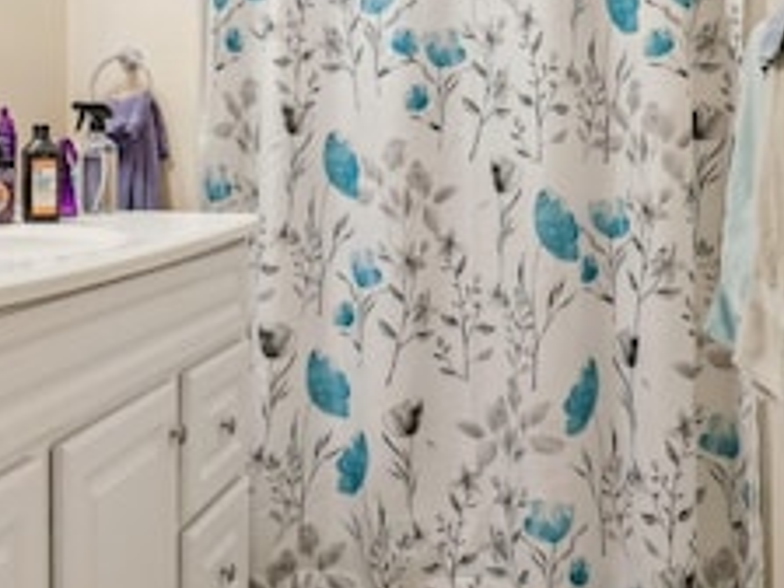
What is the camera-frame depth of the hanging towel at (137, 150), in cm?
222.9
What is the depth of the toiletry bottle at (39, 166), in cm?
184.6
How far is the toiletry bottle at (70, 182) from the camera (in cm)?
195.9
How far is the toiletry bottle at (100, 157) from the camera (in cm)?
215.2
